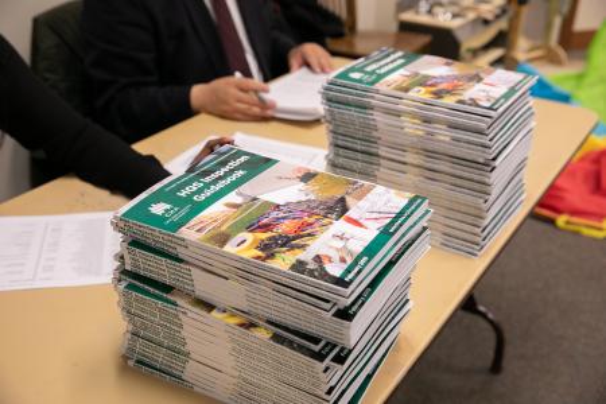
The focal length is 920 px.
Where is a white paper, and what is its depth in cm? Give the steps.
Pixel: (259, 148)
Opposite edges: (164, 166), (325, 151)
Apparent size = sqrt((325 - 164)**2 + (166 - 151)**2) = 162 px
Actual size ~ 23.2 cm
Distance from the camera = focal length * actual size / apparent size = 920 * 23.2 / 162 = 131.8 cm
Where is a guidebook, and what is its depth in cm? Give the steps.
Pixel: (275, 218)
Opposite edges: (127, 205), (412, 232)
Apparent size = sqrt((412 - 127)**2 + (232 - 205)**2) = 286 px
Actual size ~ 28.2 cm
Distance from the camera = focal length * actual size / apparent size = 920 * 28.2 / 286 = 90.7 cm
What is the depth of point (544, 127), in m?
1.38
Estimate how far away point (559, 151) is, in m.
1.31
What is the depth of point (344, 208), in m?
0.91
